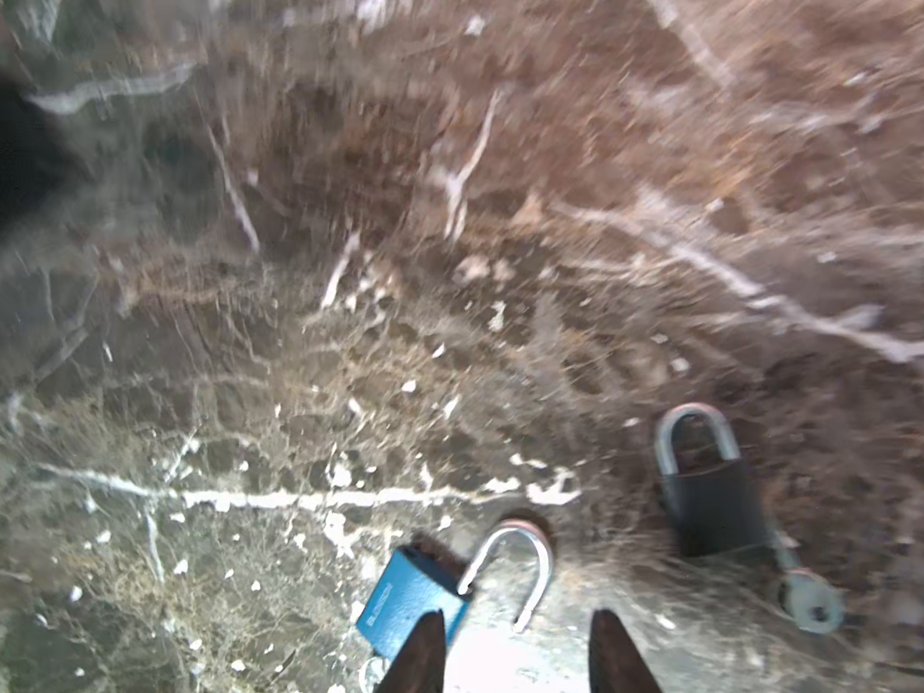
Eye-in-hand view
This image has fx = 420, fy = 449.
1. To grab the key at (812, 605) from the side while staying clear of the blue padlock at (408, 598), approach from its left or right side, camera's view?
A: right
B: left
A: right
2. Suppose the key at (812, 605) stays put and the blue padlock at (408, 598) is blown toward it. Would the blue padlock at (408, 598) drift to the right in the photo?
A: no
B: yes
B: yes
